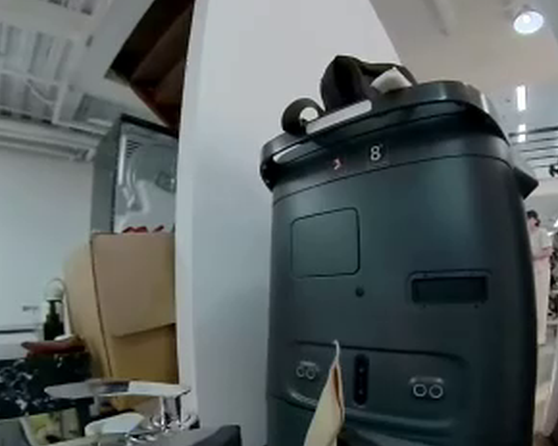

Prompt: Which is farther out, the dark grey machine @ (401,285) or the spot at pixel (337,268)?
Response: The spot at pixel (337,268) sits farther back.

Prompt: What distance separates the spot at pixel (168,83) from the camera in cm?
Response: Roughly 217.8 centimeters from the viewpoint.

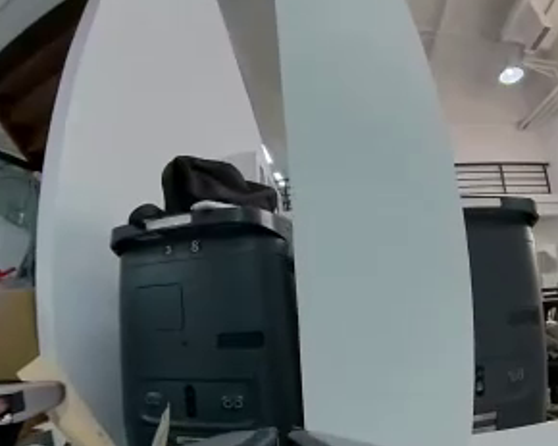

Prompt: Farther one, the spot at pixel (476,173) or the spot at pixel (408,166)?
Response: The spot at pixel (476,173) is further away.

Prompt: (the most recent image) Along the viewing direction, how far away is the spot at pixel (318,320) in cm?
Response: About 32.6 centimeters from the camera.

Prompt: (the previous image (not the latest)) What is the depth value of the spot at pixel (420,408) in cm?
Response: Somewhere near 37.1 centimeters.

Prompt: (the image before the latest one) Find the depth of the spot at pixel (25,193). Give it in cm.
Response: Estimated at 244.9 centimeters.

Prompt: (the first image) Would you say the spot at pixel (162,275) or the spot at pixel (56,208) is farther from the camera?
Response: That would be the spot at pixel (56,208).

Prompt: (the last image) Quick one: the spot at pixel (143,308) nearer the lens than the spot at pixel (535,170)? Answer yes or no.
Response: Yes

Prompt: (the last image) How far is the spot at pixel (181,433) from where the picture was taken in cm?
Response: Depth: 61.4 centimeters.

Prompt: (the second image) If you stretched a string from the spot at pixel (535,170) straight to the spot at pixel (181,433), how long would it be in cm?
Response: Best guess: 827.3 centimeters.

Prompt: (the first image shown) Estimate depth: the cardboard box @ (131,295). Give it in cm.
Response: 67.3 centimeters, roughly.

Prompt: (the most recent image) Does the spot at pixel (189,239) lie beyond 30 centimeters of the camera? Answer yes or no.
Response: Yes

